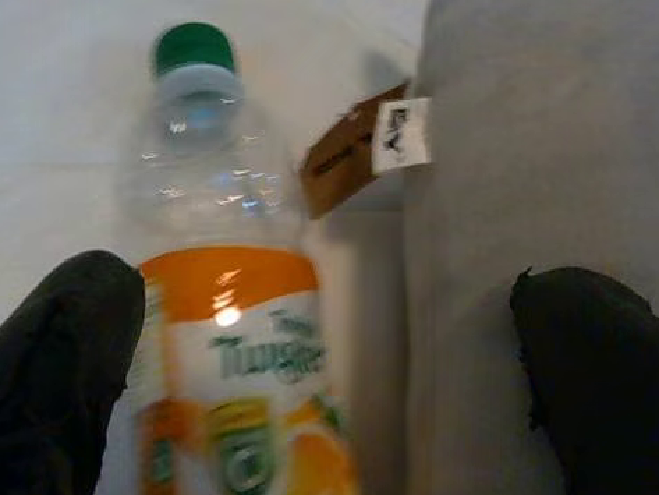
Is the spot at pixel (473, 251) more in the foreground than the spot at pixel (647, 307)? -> nope
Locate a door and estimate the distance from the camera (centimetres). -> There isn't a door in this view.
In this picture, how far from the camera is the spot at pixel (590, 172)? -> approximately 11.7 centimeters
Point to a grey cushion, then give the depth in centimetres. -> (566, 144), 12.1 centimeters
